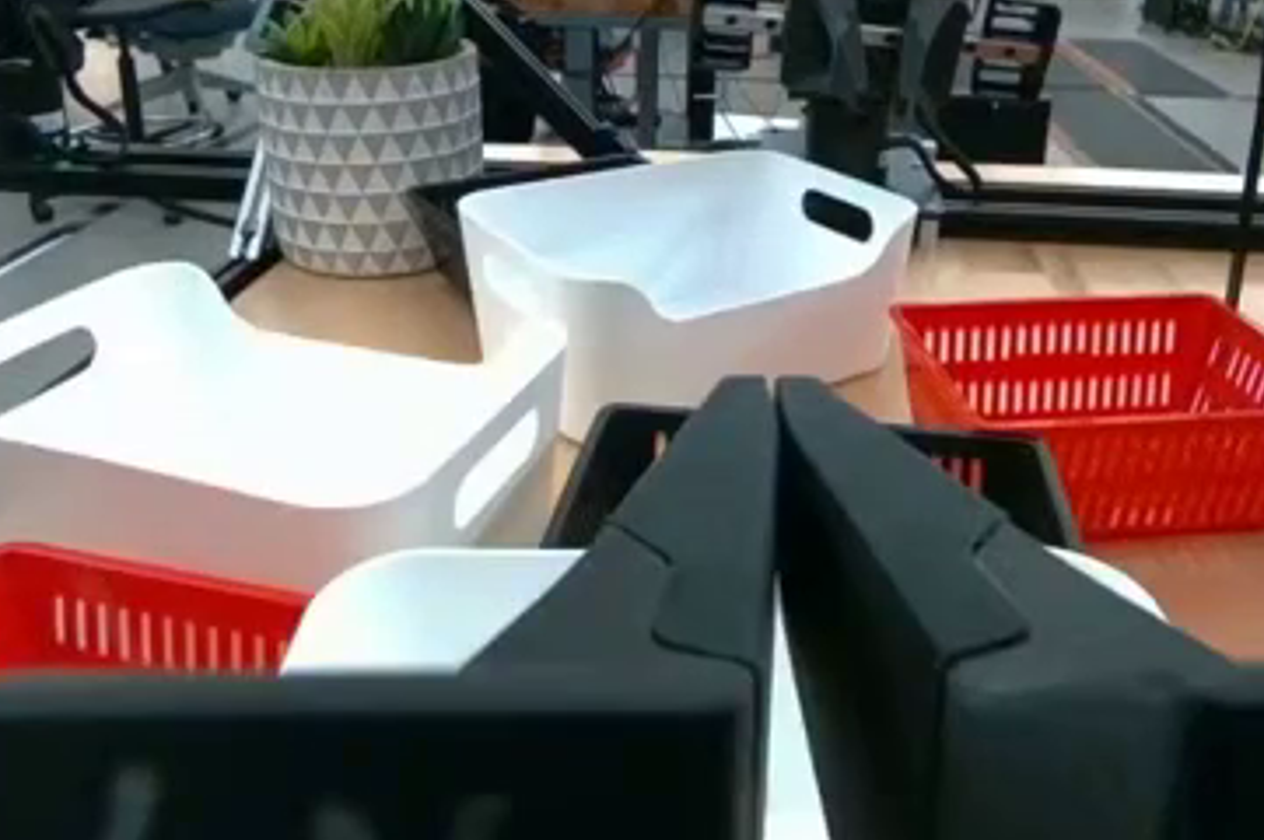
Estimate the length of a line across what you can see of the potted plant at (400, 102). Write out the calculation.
True size: about 12.3 cm
Edges: (262, 111), (479, 98)
Apparent size = sqrt((479 - 262)^2 + (111 - 98)^2) = 217 px
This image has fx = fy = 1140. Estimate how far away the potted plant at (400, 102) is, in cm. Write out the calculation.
Depth = focal length * true size / apparent size = 1140 * 12.3 / 217 = 64.6 cm
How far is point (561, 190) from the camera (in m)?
0.57
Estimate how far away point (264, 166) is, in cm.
67.8
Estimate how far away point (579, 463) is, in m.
0.38
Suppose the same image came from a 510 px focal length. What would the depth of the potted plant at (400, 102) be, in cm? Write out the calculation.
Depth = focal length * true size / apparent size = 510 * 12.3 / 217 = 28.9 cm
